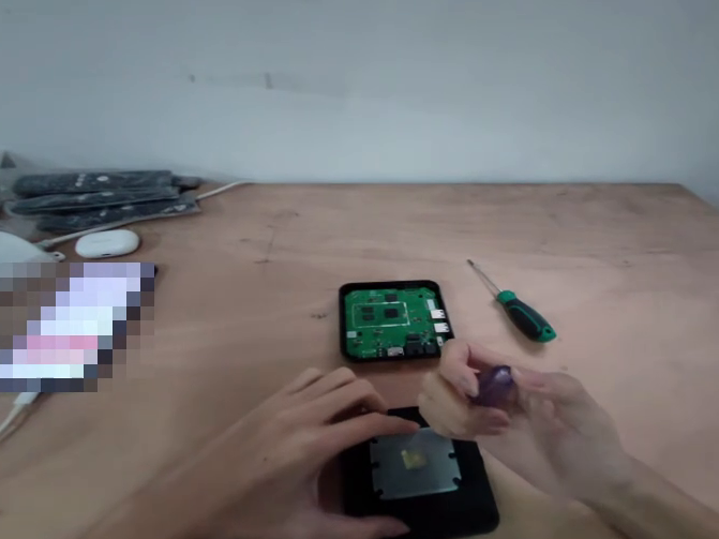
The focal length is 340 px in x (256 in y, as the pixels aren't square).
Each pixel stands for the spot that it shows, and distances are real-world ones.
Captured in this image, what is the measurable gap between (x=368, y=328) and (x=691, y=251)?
1.634ft

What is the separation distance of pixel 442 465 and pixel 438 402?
9.4 cm

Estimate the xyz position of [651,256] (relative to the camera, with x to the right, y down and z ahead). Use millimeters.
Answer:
(412, -24, 432)

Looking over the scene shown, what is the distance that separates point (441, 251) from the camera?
0.43m

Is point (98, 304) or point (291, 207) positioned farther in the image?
point (291, 207)

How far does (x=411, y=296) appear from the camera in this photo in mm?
368

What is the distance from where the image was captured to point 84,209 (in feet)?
1.50

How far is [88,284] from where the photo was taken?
1.214 ft

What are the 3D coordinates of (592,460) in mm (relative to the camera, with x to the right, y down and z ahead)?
(128, 140, 174)

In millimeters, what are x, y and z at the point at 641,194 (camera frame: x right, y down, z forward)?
(502, -176, 547)

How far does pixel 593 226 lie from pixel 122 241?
62.9cm

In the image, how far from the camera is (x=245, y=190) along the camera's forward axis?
528 millimetres

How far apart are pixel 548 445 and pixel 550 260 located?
12.13 inches

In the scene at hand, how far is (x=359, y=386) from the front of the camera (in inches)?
10.21

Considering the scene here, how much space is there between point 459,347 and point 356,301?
162mm

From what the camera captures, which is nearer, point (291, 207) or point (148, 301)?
point (148, 301)

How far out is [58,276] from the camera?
351 millimetres

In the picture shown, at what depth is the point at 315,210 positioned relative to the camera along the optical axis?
48.9 cm

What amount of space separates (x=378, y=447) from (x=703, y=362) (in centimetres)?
34.7

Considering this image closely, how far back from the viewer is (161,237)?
0.45 meters

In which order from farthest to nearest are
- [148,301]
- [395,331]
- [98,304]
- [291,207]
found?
[291,207] → [148,301] → [98,304] → [395,331]

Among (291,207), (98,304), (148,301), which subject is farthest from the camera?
(291,207)

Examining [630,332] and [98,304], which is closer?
[630,332]
